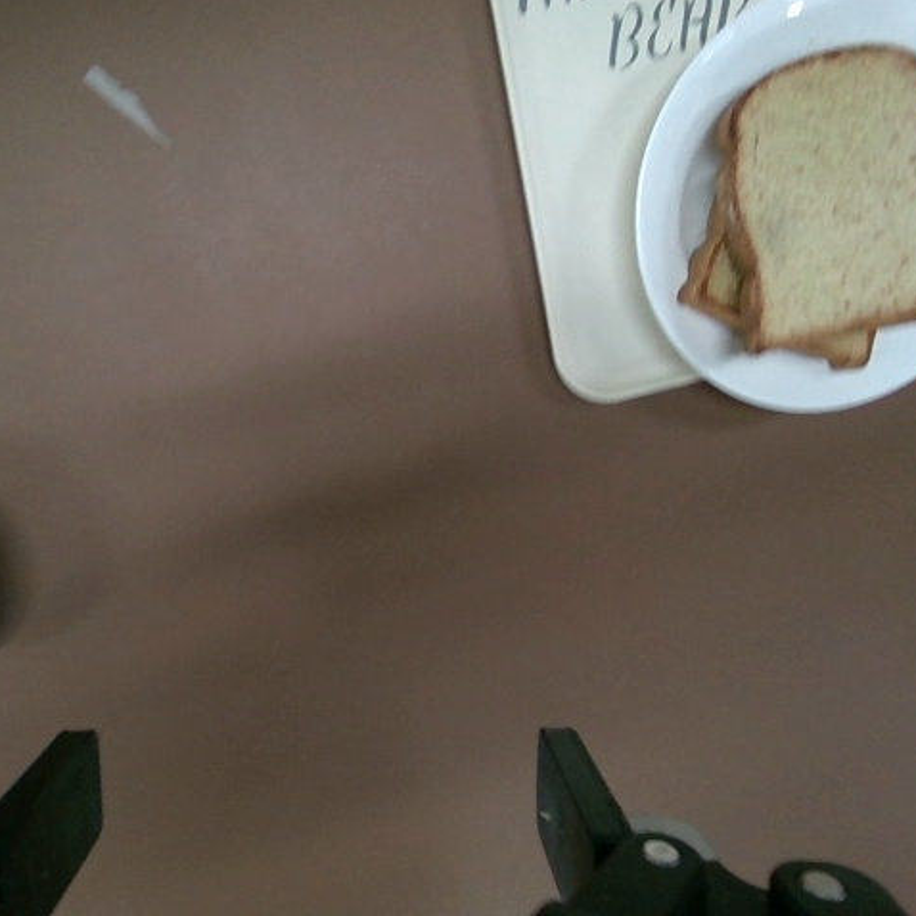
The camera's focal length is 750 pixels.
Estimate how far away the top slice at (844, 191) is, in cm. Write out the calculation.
Actual span ≈ 14.0 cm
Edges: (820, 53), (869, 329)
Span in the image = √((869 - 820)² + (329 - 53)²) = 280 px
Depth = focal length · actual span / span in the image = 750 · 14.0 / 280 = 37.5 cm
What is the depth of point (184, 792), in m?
0.488
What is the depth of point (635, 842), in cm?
10.8
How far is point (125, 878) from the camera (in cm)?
50.1
